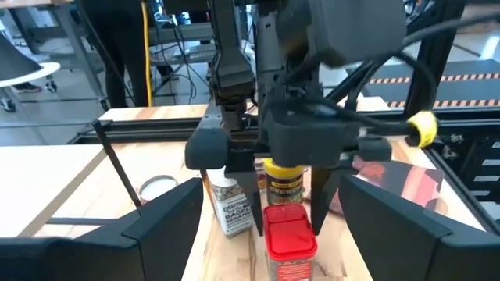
What left-right shift would put the TCP in line with the yellow-lidded jar @ (283, 178)? Give it in centimetres. Round it.
Just about 3cm to the right.

How far is the white-lidded jar @ (231, 206) from my fingertips? Give it in centimetres. Round it.
About 21cm.

Tell me the distance from the viewpoint to the yellow-lidded jar @ (283, 178). Give it in centimetres. Round it.
That's 30cm.

